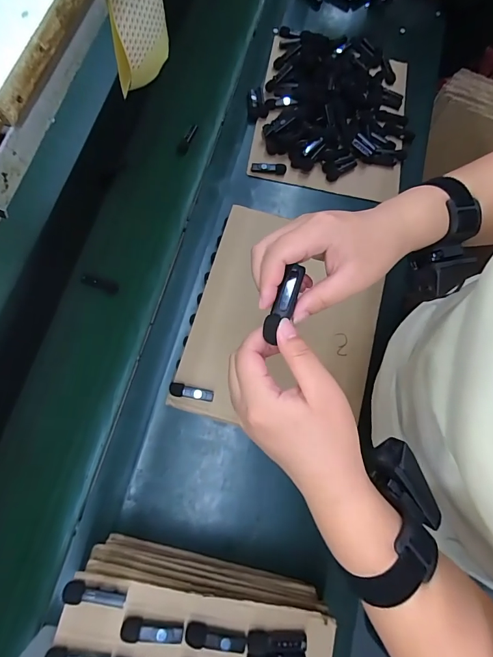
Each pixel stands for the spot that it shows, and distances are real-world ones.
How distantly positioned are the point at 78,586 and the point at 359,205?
2.248 feet

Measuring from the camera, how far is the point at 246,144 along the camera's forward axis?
2.289 ft

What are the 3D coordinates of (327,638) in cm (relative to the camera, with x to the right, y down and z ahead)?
(9.2, 34.8, 47.4)

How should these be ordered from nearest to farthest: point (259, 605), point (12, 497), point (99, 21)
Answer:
1. point (99, 21)
2. point (259, 605)
3. point (12, 497)

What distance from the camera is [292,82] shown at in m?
0.68

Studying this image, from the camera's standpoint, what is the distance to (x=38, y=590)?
0.59 metres

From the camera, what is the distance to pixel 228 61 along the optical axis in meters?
1.25

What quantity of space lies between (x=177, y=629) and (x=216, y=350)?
1.059ft

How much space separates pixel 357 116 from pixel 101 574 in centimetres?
81.5

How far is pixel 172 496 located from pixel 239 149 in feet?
2.02

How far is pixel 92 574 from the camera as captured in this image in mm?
443

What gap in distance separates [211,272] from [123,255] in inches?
9.15

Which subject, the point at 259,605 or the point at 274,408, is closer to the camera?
the point at 274,408

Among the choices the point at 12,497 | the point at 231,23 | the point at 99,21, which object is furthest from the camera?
the point at 231,23

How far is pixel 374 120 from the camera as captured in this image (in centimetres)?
69.3

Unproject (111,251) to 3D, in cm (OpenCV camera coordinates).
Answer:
(-26.7, -15.8, 71.5)

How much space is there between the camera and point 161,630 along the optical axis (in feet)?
1.43

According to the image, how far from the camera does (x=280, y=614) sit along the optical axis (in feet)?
1.54

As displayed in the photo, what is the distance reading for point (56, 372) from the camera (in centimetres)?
74.5

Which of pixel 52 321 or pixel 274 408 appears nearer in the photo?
pixel 274 408

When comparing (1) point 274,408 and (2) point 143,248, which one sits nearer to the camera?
(1) point 274,408

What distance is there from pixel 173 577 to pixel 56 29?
539mm

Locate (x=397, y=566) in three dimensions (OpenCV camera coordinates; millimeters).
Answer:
(98, 151, 264)
